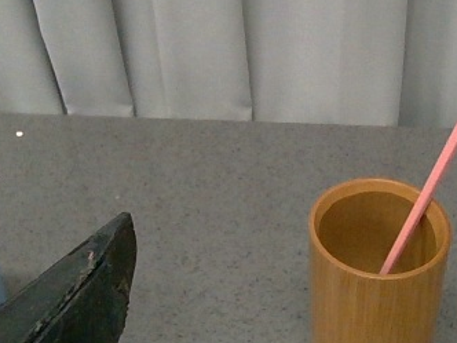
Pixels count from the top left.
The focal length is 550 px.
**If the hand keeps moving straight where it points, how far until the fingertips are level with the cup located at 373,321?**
12.4 cm

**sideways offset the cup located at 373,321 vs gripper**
2.9 cm to the right

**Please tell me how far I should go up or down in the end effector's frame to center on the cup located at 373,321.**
18.3 cm down

